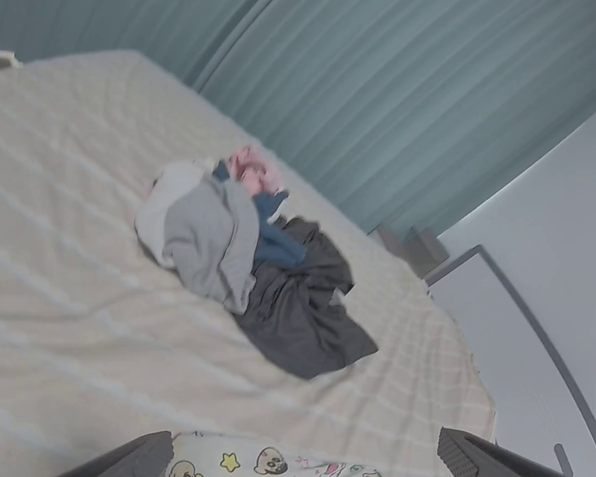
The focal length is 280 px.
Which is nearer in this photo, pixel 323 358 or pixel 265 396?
pixel 265 396

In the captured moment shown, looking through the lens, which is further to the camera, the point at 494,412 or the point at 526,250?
the point at 526,250

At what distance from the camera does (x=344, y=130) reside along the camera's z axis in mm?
1478

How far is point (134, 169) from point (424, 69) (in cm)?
142.2

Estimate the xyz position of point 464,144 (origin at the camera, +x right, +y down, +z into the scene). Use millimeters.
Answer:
(968, -589, 1534)

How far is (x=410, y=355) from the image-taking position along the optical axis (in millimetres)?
827

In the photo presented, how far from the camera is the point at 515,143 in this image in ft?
5.00

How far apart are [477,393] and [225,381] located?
101.6 cm

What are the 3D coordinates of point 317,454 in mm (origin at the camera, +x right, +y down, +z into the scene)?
(28, 316, 343)

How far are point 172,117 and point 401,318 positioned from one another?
3.350ft

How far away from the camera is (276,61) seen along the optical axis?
127.0 centimetres

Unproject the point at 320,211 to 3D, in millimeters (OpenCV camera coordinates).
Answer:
(90, -109, 1169)

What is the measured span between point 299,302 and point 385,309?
0.58 meters

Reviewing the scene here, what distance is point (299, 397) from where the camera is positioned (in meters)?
0.41

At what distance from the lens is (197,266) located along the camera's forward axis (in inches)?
16.08

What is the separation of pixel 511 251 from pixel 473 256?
0.24m

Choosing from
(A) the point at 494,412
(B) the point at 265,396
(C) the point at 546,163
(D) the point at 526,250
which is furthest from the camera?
(C) the point at 546,163

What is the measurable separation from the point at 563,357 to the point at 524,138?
1.34m

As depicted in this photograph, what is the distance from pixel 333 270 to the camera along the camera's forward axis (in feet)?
1.67

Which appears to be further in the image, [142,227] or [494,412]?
[494,412]

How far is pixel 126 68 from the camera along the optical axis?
81.3 centimetres

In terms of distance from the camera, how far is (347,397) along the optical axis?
1.578ft

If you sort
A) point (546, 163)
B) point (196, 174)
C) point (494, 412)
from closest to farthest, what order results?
point (196, 174), point (494, 412), point (546, 163)
